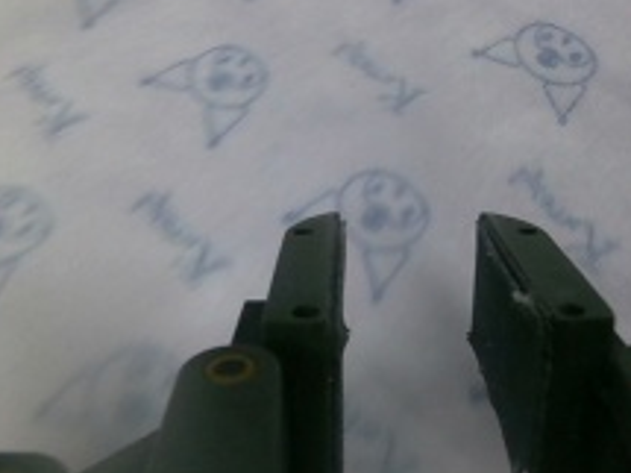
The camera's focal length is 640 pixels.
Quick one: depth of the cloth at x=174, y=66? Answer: Its depth is about 7.2in.
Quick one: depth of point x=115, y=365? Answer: Its depth is about 5.8in.
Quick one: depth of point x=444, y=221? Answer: Its depth is about 6.1in.
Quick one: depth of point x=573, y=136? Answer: Its depth is about 6.4in.
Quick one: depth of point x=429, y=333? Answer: Its depth is about 5.7in.
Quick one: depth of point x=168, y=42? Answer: Its depth is about 7.4in.
